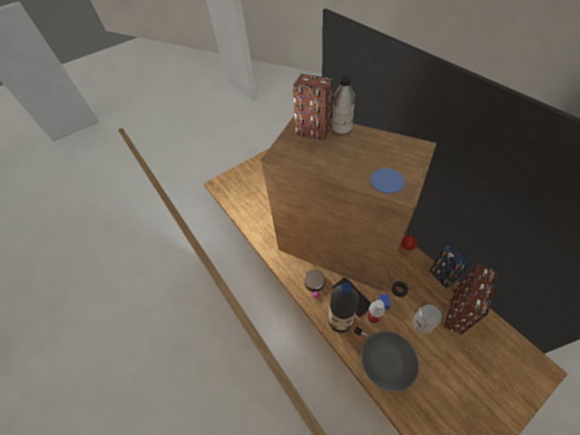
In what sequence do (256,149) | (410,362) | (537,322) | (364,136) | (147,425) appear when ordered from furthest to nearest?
1. (256,149)
2. (147,425)
3. (537,322)
4. (410,362)
5. (364,136)

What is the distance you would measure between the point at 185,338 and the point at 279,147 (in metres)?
1.345

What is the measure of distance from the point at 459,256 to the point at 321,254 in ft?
1.618

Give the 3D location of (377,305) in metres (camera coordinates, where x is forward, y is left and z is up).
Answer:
(1.055, -0.296, -0.299)

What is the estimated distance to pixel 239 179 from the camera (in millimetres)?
1648

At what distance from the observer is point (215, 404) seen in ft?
5.181

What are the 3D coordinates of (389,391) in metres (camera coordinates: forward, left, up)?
(0.982, -0.313, -0.547)

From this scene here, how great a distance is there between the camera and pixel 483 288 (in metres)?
0.982

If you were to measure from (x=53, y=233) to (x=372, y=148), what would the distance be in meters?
2.450

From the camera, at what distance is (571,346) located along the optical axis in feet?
5.313

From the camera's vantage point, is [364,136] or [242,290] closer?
[364,136]

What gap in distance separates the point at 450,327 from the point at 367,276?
0.333 meters

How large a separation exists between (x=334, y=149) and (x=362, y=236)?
28.8cm

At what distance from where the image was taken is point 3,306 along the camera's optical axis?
78.16 inches

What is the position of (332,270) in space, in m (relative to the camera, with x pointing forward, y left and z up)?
(1.291, -0.175, -0.220)

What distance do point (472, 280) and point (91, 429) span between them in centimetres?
187.9

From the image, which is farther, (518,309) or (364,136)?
(518,309)

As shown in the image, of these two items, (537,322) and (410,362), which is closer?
(410,362)

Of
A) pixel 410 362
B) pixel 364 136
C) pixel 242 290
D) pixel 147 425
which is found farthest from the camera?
pixel 242 290

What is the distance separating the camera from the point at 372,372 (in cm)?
105.3

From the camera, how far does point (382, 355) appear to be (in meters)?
1.091

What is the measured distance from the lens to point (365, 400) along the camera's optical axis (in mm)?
1544

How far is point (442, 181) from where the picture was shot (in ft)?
4.529
